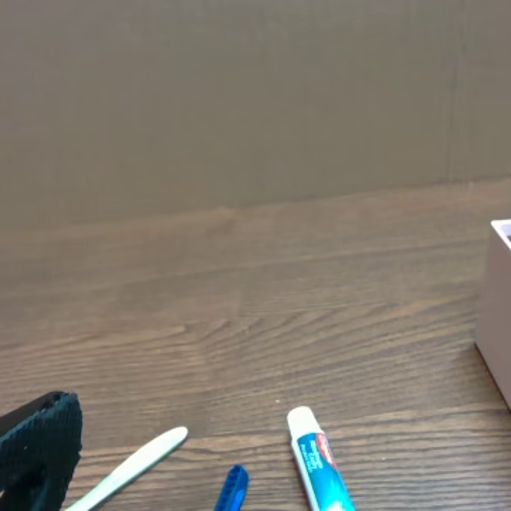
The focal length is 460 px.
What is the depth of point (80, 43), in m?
0.50
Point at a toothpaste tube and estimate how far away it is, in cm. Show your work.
Pixel: (322, 483)
Edge pixels: (300, 469), (333, 455)
Span in pixels = sqrt((333 - 300)**2 + (469 - 455)**2) = 36 px
Physical span ~ 1.9 cm
Depth = focal length * physical span / span in pixels = 460 * 1.9 / 36 = 24.3 cm
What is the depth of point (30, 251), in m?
0.56
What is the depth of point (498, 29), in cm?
52.6
